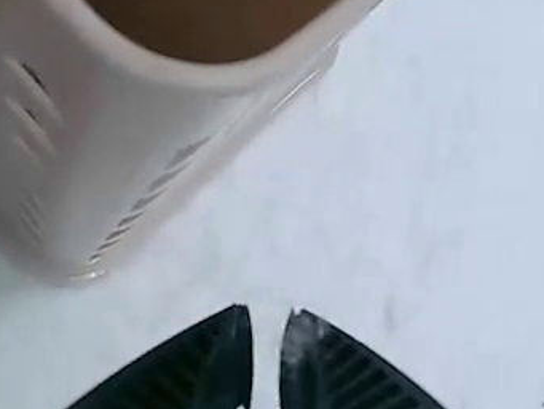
The spot at (337,345) — depth, in cm? -> 12.1
The spot at (492,195) or the spot at (327,15), which one's closer? -> spot at (327,15)
Work out which of the spot at (145,366) and the spot at (450,144) is closer to the camera. -> spot at (145,366)
What is the depth value of the spot at (2,246), in cm? -> 20.7
For this image, determine the depth of the spot at (283,107). (Unit: cm) -> 25.2
